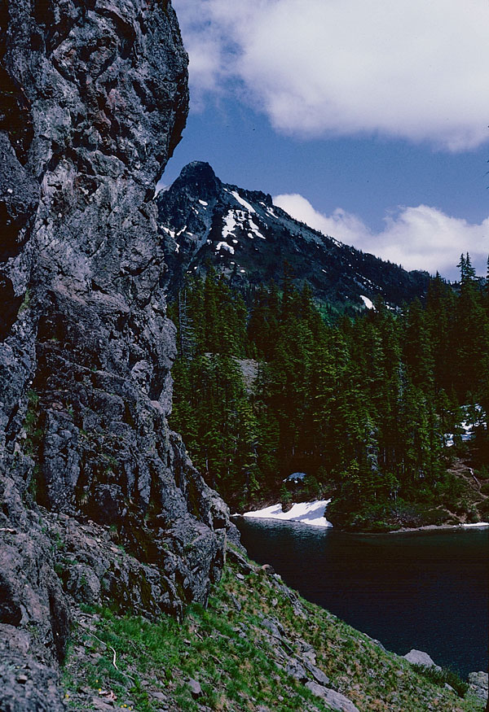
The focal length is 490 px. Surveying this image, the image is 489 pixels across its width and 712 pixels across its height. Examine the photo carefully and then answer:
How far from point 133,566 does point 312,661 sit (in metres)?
10.2

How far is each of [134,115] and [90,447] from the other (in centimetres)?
1905

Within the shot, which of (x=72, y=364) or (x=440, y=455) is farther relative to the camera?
(x=440, y=455)

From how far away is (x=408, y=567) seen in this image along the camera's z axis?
45719 millimetres

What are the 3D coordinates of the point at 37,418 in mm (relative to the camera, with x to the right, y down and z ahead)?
(-6916, 2101, 16328)

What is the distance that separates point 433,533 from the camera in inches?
2370

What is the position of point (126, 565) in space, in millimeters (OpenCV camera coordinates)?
(-3716, 6635, 15391)

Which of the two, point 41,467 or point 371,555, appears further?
point 371,555

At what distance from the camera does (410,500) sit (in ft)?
227

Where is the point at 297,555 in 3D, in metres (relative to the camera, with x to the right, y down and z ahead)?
(5.54, 20.72, 50.62)

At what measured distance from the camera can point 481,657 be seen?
2888 cm

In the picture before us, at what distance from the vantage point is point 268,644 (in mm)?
18844

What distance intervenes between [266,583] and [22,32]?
25632mm

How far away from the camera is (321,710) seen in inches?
608

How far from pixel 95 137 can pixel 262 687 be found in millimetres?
24545

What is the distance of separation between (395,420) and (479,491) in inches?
613

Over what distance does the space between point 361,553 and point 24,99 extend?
50.6 m

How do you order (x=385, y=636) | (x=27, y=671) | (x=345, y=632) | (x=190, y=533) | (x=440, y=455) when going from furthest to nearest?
(x=440, y=455), (x=385, y=636), (x=345, y=632), (x=190, y=533), (x=27, y=671)

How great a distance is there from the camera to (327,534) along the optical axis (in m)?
62.8

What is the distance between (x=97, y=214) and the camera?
932 inches

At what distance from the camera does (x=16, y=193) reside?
46.6 ft

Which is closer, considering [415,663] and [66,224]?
[66,224]

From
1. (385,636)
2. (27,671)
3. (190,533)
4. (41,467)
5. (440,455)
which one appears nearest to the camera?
(27,671)
